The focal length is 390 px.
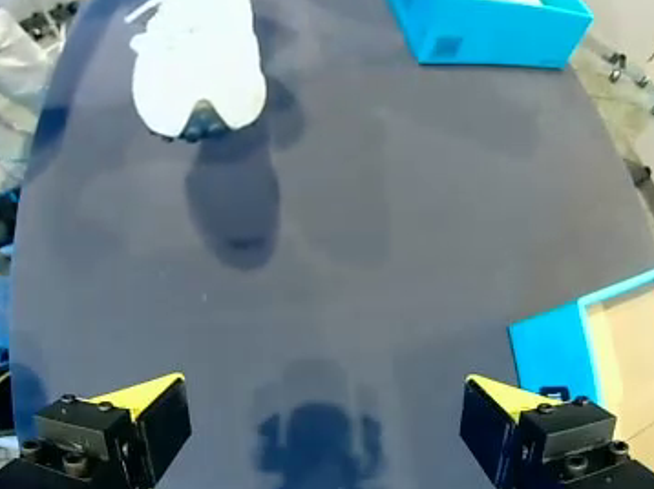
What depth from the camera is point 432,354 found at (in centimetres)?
40.3

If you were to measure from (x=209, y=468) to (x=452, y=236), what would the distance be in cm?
38.9

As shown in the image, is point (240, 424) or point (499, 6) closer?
point (240, 424)

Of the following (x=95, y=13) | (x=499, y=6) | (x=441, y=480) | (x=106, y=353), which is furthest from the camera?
(x=95, y=13)

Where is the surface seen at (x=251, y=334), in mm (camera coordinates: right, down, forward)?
(-82, 98, 405)

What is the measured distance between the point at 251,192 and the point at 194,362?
0.695 feet

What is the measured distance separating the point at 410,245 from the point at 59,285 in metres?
0.449

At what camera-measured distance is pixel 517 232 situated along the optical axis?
1.495ft

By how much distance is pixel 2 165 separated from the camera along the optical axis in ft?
3.194

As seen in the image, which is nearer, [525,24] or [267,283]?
[267,283]

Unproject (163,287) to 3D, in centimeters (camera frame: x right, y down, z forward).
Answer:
(-19.0, 5.0, 41.8)

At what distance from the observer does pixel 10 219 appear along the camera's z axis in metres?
0.884

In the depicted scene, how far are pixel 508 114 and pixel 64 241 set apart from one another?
668mm

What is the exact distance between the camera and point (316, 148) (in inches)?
19.10

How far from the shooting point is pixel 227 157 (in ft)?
1.564

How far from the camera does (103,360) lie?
1.261 feet

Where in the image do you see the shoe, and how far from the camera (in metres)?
(196, 41), 0.236 metres

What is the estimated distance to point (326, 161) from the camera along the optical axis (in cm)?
47.9
